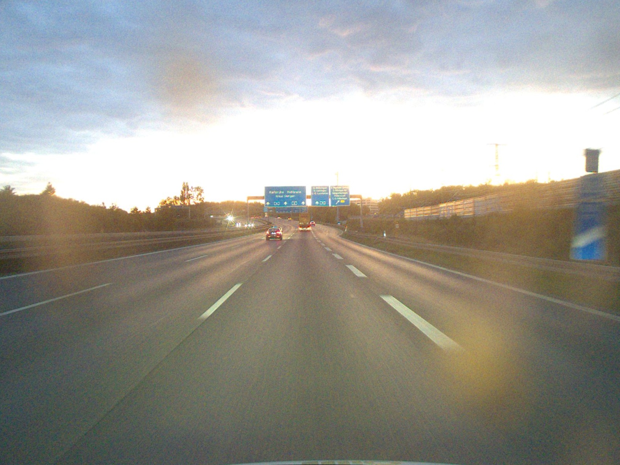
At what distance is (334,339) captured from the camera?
859 cm

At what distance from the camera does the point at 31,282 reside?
16.9m

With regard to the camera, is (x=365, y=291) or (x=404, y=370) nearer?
(x=404, y=370)

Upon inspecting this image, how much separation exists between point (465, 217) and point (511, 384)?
232 ft

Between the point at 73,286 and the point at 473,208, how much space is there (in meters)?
67.8

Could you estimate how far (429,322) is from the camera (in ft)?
33.5

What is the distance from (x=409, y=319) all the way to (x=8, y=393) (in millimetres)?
6475

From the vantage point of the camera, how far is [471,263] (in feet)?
80.5

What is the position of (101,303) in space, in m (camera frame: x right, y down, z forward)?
(-4.17, 1.37, 12.60)

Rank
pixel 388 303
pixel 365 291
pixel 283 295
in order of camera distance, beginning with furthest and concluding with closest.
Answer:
pixel 365 291, pixel 283 295, pixel 388 303

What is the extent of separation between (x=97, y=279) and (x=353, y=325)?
10.8 meters

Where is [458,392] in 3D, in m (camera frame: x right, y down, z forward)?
(1.38, 1.42, 5.80)

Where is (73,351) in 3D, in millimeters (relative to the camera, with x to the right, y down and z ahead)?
(-2918, 1397, 7761)

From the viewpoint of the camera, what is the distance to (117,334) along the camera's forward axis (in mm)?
8917

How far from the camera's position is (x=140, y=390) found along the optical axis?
5.88m

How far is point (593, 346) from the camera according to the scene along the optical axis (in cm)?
823

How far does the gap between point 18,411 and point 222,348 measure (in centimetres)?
292

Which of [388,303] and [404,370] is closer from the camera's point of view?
[404,370]

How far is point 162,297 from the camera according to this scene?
1372cm

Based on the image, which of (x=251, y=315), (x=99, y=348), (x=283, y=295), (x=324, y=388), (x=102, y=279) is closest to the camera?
(x=324, y=388)

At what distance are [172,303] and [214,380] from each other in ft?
22.3

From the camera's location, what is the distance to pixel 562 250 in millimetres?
33598

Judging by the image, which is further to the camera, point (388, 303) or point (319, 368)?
point (388, 303)
